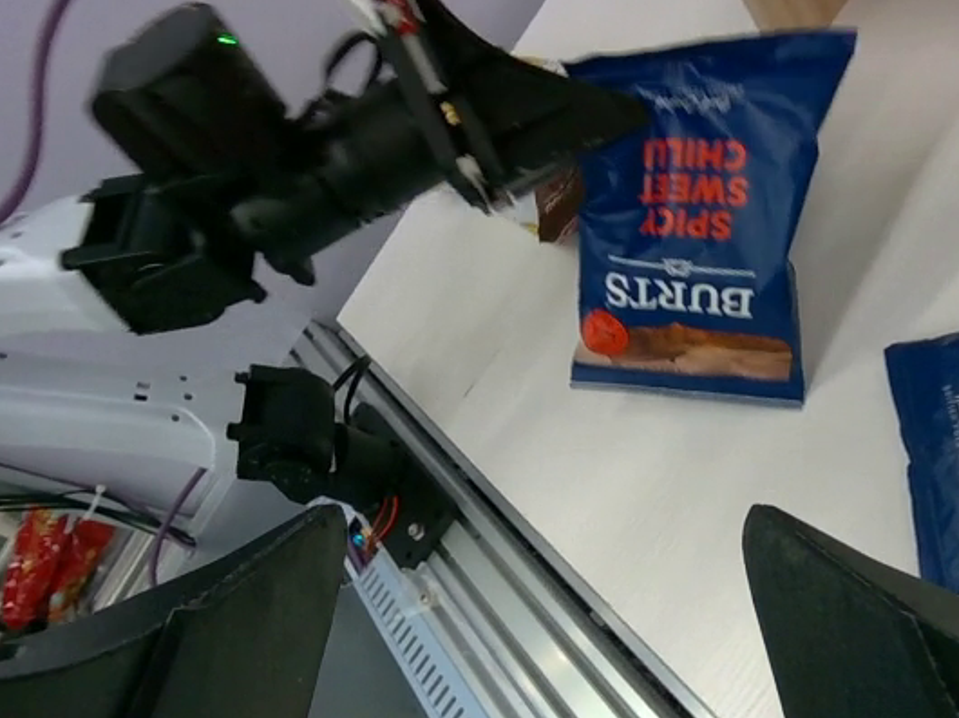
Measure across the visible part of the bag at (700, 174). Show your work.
Physical size ≈ 18.2 cm
Edges: (682, 390), (712, 43)
Size in the image = √((712 − 682)² + (390 − 43)²) = 348 px
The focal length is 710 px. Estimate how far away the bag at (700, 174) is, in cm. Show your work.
Depth = focal length × physical size ÷ size in the image = 710 × 18.2 ÷ 348 = 37.1 cm
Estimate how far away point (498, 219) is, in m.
0.673
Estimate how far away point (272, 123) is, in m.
0.325
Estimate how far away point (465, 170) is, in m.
0.330
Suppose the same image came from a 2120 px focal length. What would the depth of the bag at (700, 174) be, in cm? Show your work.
Depth = focal length × physical size ÷ size in the image = 2120 × 18.2 ÷ 348 = 110.9 cm
